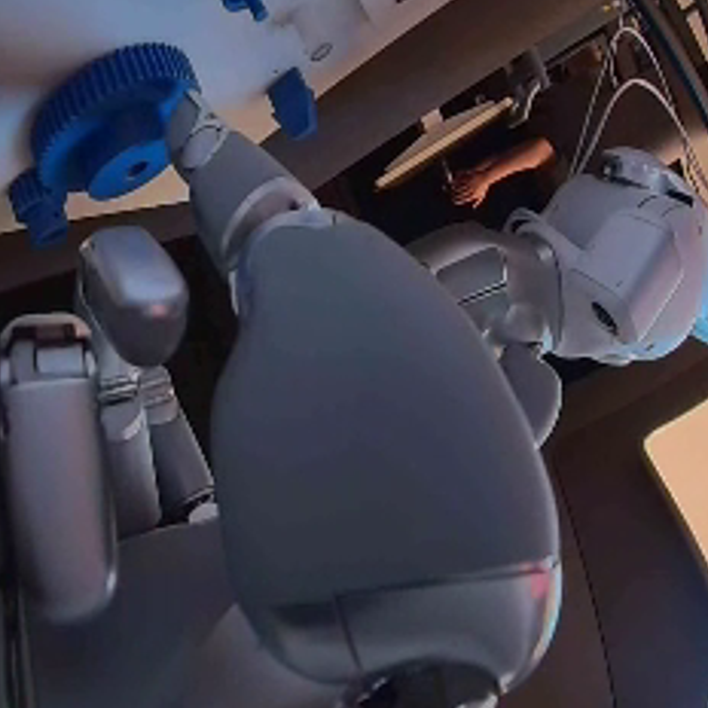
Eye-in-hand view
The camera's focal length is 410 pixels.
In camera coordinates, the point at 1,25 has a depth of two inches.
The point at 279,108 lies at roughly seven inches from the camera.
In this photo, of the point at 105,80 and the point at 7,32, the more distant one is the point at 105,80.
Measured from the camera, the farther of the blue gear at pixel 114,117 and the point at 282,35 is the point at 282,35.
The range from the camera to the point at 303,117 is seven inches.
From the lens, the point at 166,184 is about eight inches away.
